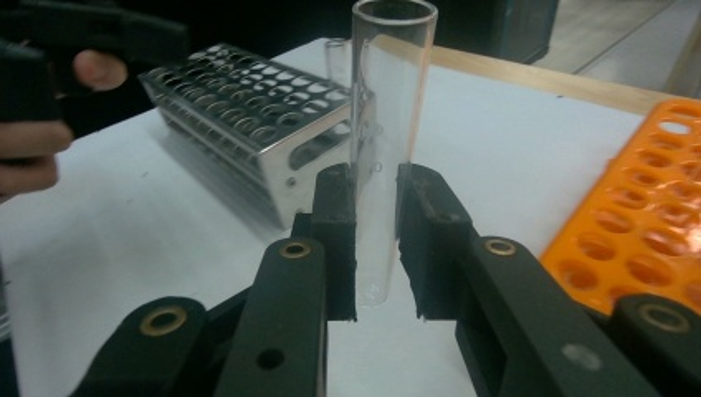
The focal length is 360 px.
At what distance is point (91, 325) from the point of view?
0.239 meters

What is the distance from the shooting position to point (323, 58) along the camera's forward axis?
54.3 cm

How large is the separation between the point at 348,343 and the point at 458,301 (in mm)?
143

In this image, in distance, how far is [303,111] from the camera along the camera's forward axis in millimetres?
267

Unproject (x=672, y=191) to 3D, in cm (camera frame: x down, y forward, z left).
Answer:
(-0.4, 19.9, -18.0)

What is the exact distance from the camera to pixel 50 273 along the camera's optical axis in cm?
28.0

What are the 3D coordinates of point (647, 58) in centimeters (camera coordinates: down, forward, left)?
(-73.3, 187.4, -156.1)

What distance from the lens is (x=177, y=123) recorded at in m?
0.374

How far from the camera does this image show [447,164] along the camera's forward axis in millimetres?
318

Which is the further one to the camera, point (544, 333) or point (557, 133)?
point (557, 133)

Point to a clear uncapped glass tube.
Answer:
(386, 124)

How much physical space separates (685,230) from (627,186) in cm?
3.6

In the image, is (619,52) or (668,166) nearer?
(668,166)

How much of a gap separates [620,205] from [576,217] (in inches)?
1.05

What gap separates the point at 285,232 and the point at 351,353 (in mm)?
111

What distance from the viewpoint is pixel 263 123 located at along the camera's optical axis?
0.262 m

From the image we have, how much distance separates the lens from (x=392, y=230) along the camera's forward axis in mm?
91

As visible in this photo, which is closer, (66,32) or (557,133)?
(66,32)
